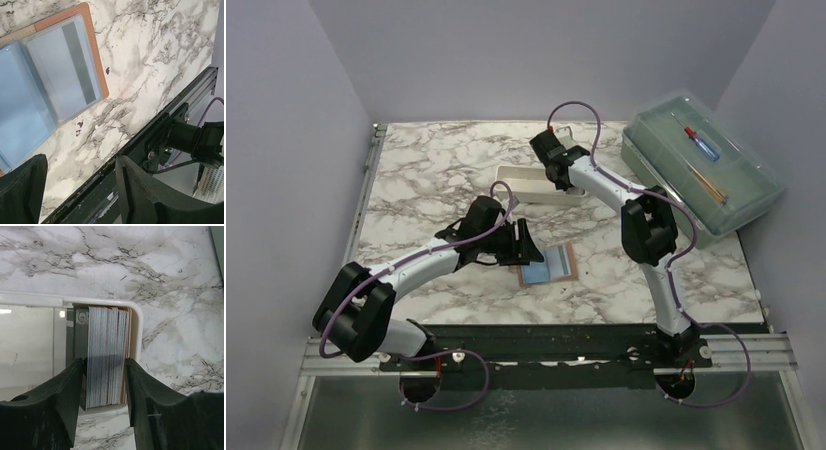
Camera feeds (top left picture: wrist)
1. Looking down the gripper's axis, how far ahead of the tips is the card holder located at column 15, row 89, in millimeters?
The card holder located at column 15, row 89 is 61 millimeters ahead.
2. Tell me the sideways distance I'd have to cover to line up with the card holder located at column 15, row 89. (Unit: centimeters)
Maybe 5.6 centimeters left.
